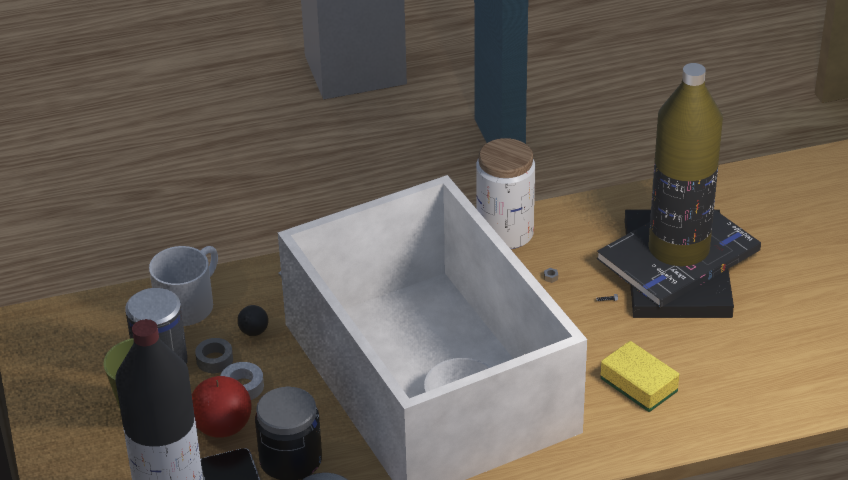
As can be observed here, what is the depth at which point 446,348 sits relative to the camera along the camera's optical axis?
2742 mm

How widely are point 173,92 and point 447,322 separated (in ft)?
6.324

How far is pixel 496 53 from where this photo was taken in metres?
4.144

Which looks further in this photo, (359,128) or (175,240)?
(359,128)

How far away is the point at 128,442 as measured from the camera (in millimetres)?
2423

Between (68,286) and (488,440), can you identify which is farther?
(68,286)

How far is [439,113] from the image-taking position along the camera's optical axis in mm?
4473

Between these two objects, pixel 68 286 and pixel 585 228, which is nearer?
pixel 585 228

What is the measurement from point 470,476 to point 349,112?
2025mm

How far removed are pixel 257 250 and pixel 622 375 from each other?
5.258ft

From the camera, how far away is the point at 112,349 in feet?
8.599

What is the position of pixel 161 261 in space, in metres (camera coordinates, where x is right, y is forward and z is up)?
(-0.372, 2.802, -0.030)

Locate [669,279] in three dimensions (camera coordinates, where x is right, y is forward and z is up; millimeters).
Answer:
(346, 2789, -56)

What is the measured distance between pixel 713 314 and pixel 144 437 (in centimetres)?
84.9

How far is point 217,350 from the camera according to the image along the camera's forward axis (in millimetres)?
2746

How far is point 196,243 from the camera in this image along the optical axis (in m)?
4.145

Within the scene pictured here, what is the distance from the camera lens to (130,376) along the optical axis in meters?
2.351

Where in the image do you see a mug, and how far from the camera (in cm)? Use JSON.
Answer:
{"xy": [186, 279], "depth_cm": 284.1}

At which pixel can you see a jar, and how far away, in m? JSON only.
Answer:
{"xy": [288, 433], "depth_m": 2.504}
